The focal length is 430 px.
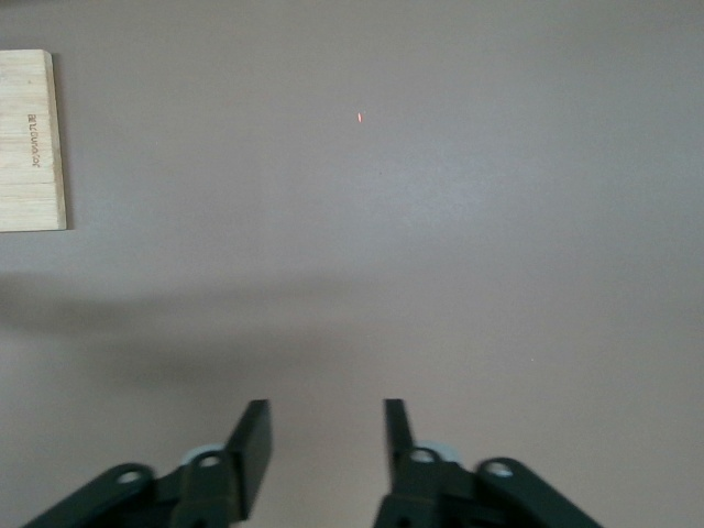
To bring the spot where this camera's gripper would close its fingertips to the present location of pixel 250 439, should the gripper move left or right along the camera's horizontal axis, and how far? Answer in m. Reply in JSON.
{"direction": "left", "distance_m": 0.021}

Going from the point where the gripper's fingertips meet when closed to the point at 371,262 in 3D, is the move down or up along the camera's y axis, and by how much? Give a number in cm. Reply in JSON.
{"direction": "up", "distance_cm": 6.4}

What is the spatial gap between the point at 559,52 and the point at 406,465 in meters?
0.616

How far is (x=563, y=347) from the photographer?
59.6cm

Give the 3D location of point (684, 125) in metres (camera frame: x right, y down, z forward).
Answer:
(0.442, -0.187, 0.565)

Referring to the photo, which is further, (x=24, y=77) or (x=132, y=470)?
(x=24, y=77)

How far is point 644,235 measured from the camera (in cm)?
58.0

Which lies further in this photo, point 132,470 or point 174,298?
point 174,298

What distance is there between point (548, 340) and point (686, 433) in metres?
0.245

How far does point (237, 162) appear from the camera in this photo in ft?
1.907

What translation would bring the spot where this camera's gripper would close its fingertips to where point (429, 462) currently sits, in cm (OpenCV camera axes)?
(3.1, -0.7, -5.1)

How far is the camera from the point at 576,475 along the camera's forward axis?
613 mm

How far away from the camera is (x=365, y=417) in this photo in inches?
24.06

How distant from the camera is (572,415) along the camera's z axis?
60.5 centimetres

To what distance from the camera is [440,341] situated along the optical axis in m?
0.599

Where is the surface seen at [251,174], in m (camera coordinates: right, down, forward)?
(-0.142, -0.125, 0.583)

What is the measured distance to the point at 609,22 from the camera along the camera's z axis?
1.820 feet

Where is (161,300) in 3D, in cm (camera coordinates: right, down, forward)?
(-27.5, 5.0, 60.1)

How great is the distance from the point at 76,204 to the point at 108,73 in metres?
0.185

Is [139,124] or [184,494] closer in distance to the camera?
[184,494]

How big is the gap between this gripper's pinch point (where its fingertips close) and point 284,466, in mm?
522

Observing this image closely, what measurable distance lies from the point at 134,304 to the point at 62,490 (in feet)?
1.009

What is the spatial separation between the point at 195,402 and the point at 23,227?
34.0 cm

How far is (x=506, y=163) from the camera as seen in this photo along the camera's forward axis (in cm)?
57.4

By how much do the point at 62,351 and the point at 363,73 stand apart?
1.906 ft
